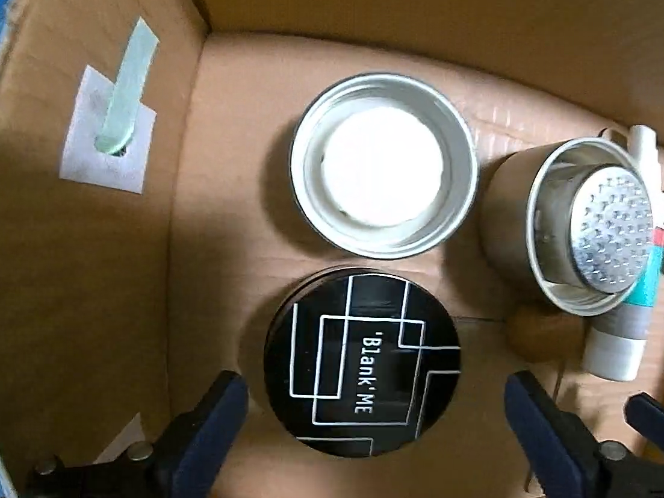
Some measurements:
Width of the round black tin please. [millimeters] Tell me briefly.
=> Roughly 69 millimetres.
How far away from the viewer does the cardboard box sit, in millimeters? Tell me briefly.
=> 103 millimetres, roughly.
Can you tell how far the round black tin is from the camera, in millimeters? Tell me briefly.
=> 122 millimetres, roughly.
